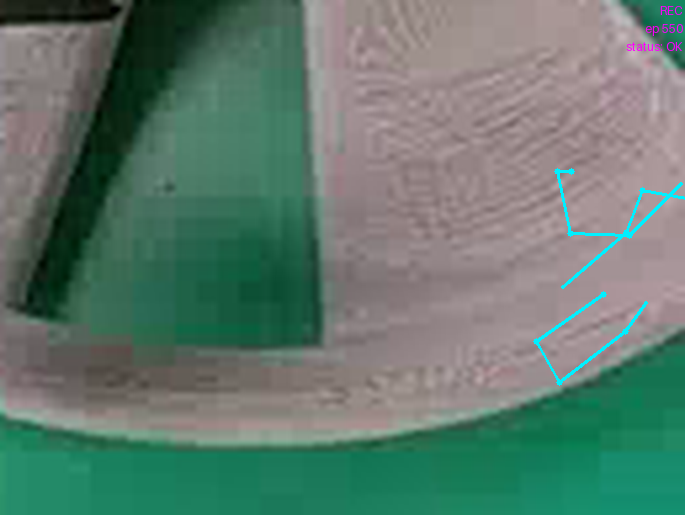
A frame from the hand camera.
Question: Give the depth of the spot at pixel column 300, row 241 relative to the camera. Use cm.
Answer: 25.1

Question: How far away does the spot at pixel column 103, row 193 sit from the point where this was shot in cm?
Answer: 25.2

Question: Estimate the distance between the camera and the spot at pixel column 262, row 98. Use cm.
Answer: 25.3

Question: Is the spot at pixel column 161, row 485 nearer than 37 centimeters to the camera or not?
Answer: yes

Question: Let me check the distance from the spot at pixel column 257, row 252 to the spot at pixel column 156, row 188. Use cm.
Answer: 2.4

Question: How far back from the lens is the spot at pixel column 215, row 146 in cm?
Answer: 25.2

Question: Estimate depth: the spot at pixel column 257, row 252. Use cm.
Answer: 25.1

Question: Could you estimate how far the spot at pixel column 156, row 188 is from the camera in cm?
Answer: 25.2

